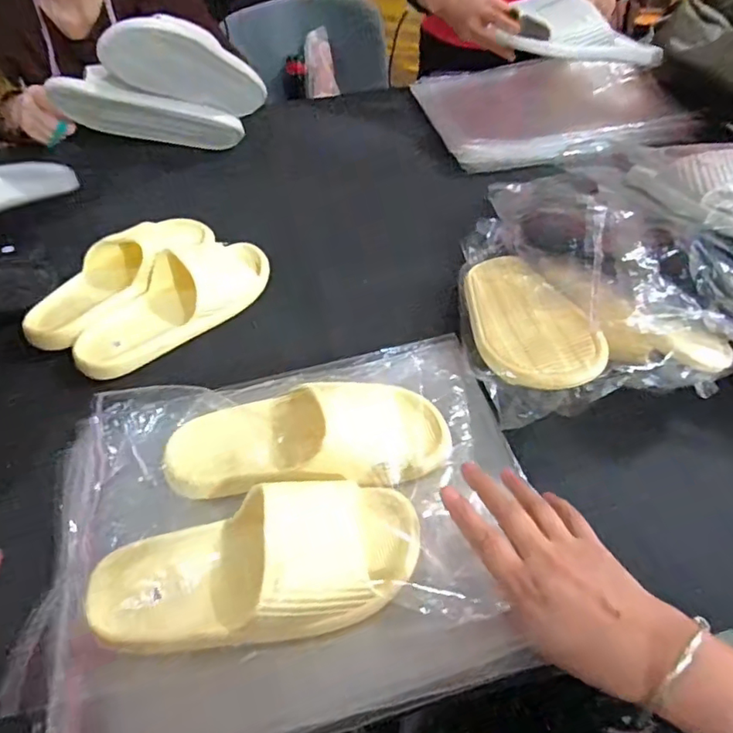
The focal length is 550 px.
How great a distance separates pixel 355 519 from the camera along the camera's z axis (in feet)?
1.444

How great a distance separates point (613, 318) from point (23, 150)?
3.145 ft

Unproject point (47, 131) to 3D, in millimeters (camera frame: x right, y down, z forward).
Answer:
(-484, -356, 831)

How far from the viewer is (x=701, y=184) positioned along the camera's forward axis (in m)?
0.555

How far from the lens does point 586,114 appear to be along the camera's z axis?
1.000m

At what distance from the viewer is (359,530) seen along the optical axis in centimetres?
43.6

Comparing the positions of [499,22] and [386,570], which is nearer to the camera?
[386,570]

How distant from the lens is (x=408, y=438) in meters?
0.481

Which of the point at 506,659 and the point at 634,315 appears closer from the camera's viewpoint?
the point at 506,659

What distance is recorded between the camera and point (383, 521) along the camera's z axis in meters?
0.443

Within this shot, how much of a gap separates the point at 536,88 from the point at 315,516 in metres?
0.917

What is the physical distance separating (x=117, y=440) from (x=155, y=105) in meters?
0.507

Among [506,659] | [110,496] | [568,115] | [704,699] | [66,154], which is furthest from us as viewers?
[568,115]

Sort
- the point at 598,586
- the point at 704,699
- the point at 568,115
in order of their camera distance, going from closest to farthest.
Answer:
1. the point at 704,699
2. the point at 598,586
3. the point at 568,115

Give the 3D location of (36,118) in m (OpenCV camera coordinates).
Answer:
(-0.494, -0.371, 0.820)

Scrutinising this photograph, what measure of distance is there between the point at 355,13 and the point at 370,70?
0.138 meters

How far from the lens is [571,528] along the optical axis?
15.41 inches

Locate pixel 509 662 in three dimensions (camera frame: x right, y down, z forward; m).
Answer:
(0.100, 0.207, 0.382)

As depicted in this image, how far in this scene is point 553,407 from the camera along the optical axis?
0.478 metres

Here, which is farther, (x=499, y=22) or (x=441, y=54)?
(x=441, y=54)

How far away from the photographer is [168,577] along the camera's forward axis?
0.414 meters

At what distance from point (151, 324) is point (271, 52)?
1106 mm

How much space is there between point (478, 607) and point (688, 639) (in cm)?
12.9
